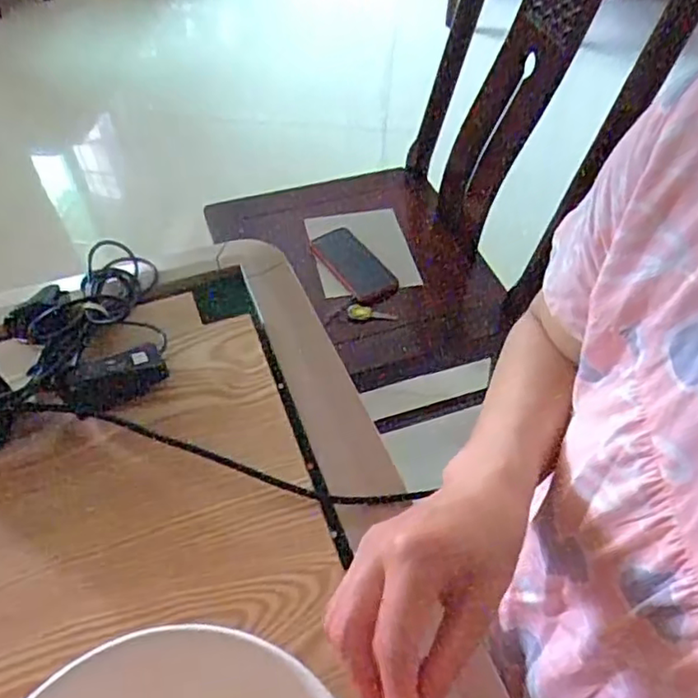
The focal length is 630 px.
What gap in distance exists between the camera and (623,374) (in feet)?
1.09

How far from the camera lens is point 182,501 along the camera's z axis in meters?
0.45

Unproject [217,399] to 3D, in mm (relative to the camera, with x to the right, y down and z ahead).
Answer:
(-105, 40, 505)

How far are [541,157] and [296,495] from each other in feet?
2.28

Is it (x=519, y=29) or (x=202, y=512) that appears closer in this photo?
(x=202, y=512)

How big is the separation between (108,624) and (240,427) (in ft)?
0.53

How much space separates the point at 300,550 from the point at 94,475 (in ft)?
0.54

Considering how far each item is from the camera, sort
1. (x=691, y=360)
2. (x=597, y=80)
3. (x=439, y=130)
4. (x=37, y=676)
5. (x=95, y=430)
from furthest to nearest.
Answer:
(x=439, y=130), (x=597, y=80), (x=95, y=430), (x=37, y=676), (x=691, y=360)

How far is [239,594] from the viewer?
16.29 inches

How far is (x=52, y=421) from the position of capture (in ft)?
1.55

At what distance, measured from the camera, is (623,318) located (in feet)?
1.04

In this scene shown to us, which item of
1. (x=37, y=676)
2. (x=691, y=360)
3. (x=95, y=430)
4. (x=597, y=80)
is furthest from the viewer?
(x=597, y=80)

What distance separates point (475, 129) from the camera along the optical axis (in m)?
1.02

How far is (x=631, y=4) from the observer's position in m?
0.84

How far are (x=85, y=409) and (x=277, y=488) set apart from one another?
0.16 m

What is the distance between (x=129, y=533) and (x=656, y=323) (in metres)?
0.36

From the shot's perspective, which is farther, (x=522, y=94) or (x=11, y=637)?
(x=522, y=94)

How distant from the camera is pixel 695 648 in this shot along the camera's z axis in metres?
0.29

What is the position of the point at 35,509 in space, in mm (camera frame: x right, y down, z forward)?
(-223, 115, 452)

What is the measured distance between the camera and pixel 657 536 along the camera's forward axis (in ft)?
0.99

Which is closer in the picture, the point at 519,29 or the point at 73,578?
the point at 73,578

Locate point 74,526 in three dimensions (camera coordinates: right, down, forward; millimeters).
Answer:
(-191, 124, 441)

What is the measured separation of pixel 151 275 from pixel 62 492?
8.65 inches
